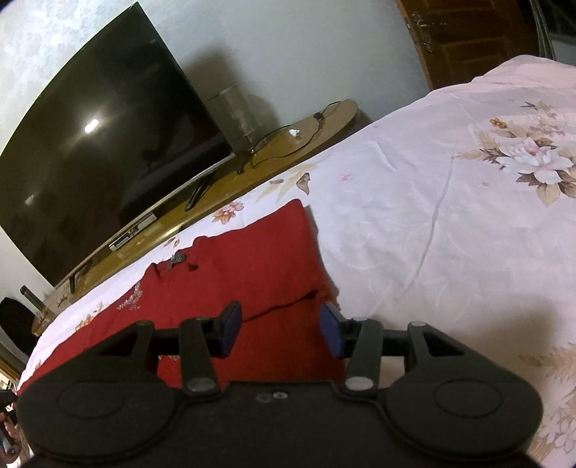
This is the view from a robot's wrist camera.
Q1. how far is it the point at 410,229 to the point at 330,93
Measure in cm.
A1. 105.7 cm.

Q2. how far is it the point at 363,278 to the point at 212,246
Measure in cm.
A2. 23.9 cm.

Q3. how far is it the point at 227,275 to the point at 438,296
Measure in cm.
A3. 23.8 cm.

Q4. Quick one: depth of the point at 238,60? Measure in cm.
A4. 91.4 cm.

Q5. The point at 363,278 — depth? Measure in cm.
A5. 23.7 cm.

